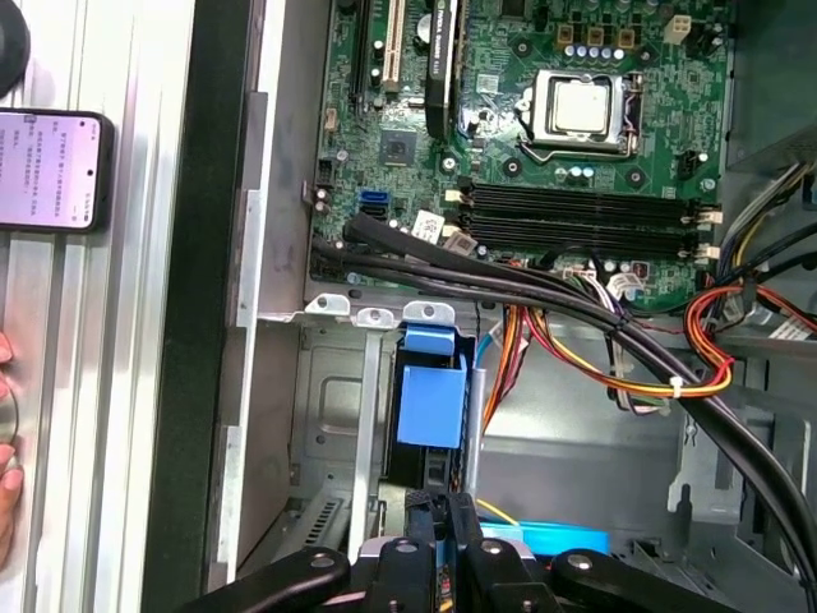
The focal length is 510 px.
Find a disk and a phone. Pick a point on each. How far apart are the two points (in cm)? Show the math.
Disk: pixel (433, 395), depth ≈ 16.9 cm
Phone: pixel (52, 171), depth ≈ 32.7 cm
Offset in the image plane ≈ 26.9 cm
Depth offset = 32.7 - 16.9 = 15.8 cm
Distance = sqrt(offset in the image plane^2 + depth offset^2) = sqrt(26.9^2 + 15.8^2) = 31.2 cm
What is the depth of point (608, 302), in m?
0.261
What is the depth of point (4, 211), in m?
0.329
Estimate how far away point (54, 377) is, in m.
0.339
